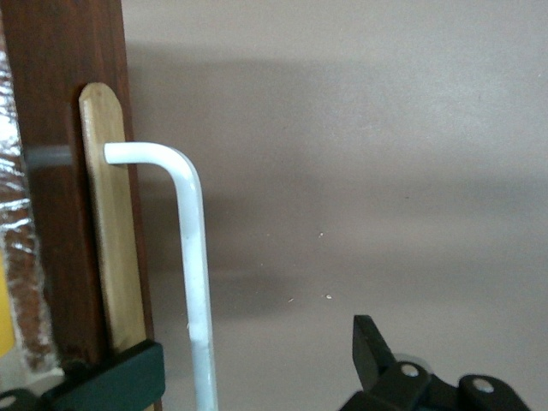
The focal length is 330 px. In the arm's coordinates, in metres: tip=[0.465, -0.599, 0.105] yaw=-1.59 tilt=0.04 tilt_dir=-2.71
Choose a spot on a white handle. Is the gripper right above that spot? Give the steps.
White handle: pixel (193, 282)
Going straight down, the gripper lands at: (262, 267)
Error right in the picture: about -0.022 m
Error up in the picture: about 0.039 m (measured parallel to the ground, though from here the point appears below the landing spot)
Picture right, in the arm's axes = (cos(yaw), sin(yaw)) = (cos(-1.59), sin(-1.59)) = (-0.019, -1.000)
Picture up, in the arm's axes = (-sin(yaw), cos(yaw)) = (1.000, -0.019)
Move = error right * picture right + error up * picture up = -0.022 * (-0.019, -1.000) + 0.039 * (1.000, -0.019) = (0.039, 0.021) m
New position = tip + move = (0.465, -0.599) + (0.039, 0.021) = (0.504, -0.578) m
Length of the move = sqrt(0.039^2 + 0.021^2) = 0.044 m
Lined up (within 0.02 m)? 0.044 >= 0.02, so no
